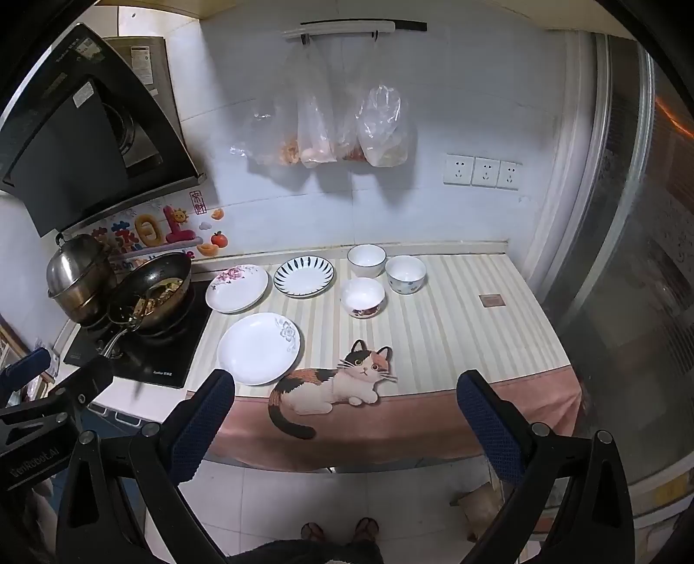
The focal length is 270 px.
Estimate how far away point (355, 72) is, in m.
0.466
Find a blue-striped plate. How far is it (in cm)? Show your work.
Pixel: (303, 276)
Edges: (273, 280), (335, 274)
Apparent size = √((335 − 273)² + (280 − 274)²) = 62 px
True size ≈ 19.2 cm
Distance from the camera = focal length × true size ÷ apparent size = 270 × 19.2 ÷ 62 = 83.6 cm
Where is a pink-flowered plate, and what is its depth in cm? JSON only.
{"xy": [236, 288], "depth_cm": 81.0}
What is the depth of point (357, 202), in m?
0.746
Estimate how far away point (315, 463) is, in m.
0.546
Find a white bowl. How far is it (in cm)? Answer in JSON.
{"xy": [367, 260], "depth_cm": 80.0}
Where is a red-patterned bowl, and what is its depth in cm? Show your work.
Pixel: (362, 297)
Edges: (341, 297), (385, 297)
Apparent size = 385 − 341 = 44 px
True size ≈ 11.6 cm
Distance from the camera = focal length × true size ÷ apparent size = 270 × 11.6 ÷ 44 = 71.2 cm
